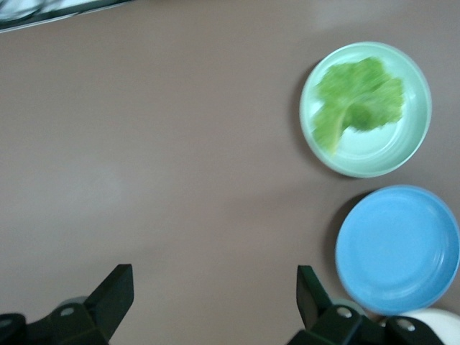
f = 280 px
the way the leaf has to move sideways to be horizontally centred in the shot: left.
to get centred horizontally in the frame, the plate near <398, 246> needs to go left.
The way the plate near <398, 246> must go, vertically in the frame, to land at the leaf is up.
